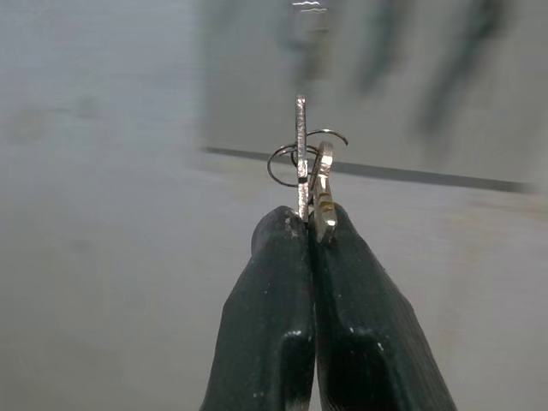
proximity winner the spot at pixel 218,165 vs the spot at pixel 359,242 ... The spot at pixel 359,242.
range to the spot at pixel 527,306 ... 30.6 centimetres.
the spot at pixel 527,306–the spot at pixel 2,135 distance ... 61.6 centimetres.
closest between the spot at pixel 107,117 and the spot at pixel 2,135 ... The spot at pixel 107,117.
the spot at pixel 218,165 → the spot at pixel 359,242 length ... 29.3 centimetres.
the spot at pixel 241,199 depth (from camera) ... 36.1 centimetres.
